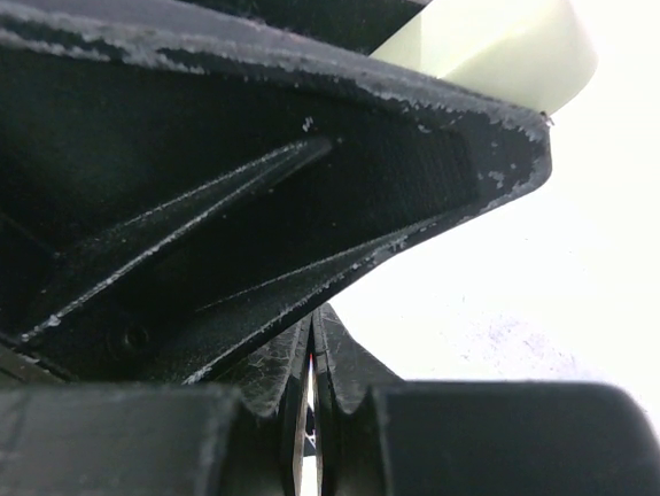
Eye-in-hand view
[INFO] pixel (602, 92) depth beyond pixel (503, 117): 19.4 centimeters
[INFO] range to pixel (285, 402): 7.4 centimeters
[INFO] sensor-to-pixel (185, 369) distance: 7.2 centimeters
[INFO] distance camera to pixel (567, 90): 6.5 centimeters
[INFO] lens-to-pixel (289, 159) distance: 6.0 centimeters
